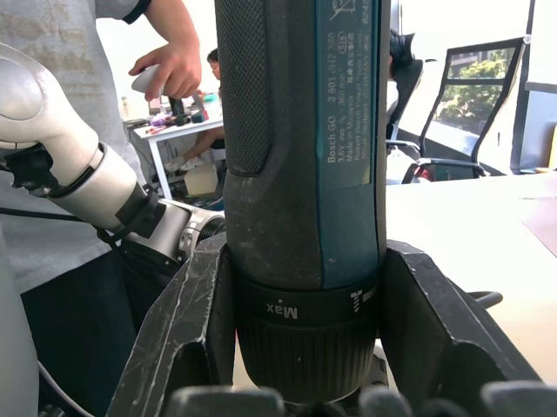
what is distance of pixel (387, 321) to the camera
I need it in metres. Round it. 0.08 m
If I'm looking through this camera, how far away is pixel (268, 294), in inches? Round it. 3 in
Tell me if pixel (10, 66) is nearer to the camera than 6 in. No
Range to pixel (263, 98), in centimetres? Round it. 6 cm
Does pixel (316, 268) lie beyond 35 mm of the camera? Yes
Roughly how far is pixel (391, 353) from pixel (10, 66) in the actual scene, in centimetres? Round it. 26 cm
